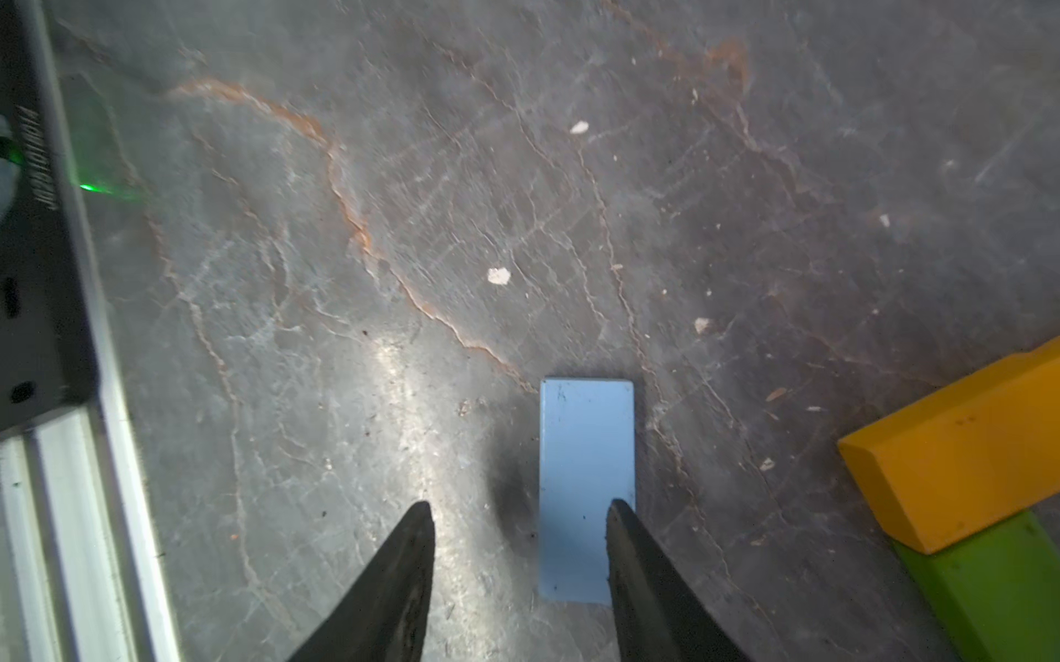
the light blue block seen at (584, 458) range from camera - 4.4 inches
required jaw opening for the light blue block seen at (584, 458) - 1.1 inches
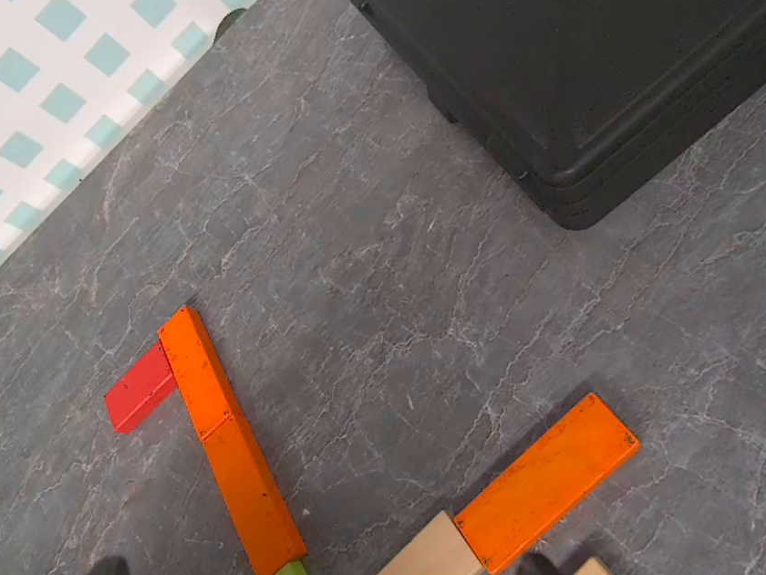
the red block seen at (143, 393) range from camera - 17.1 inches
